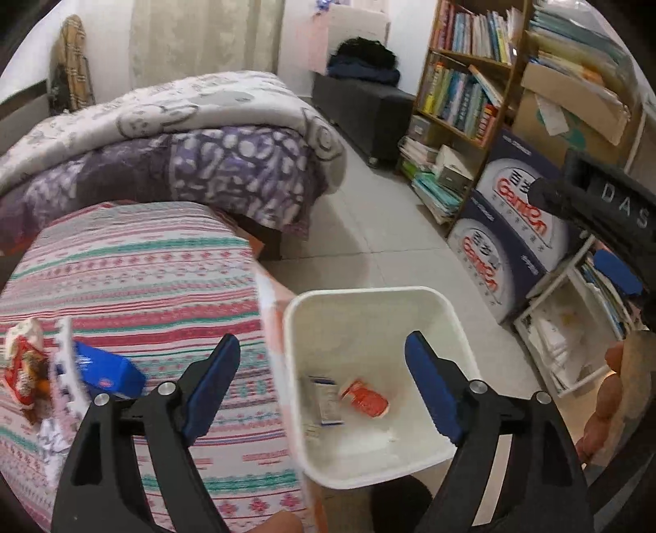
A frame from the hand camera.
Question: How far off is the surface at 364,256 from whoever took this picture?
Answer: roughly 0.751 metres

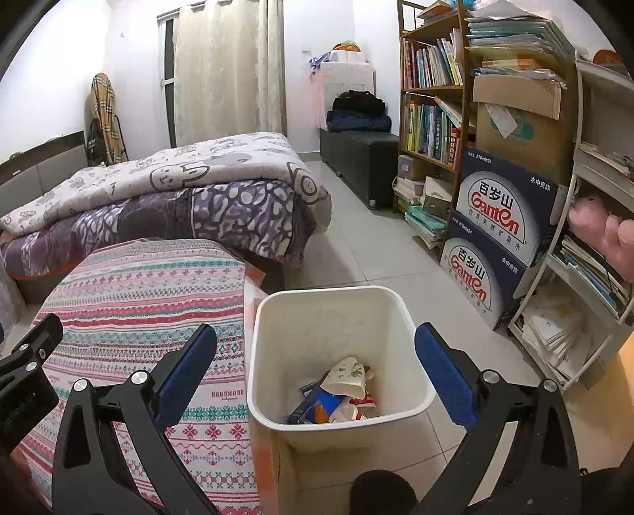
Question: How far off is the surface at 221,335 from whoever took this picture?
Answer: roughly 0.310 metres

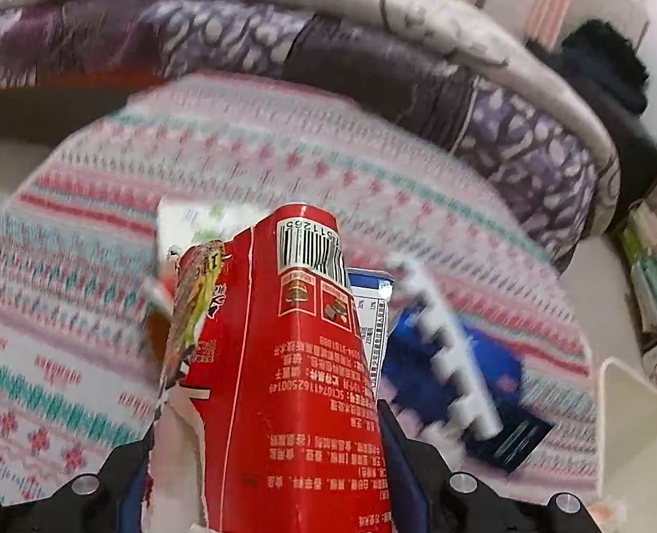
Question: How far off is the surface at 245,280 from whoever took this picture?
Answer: roughly 0.099 metres

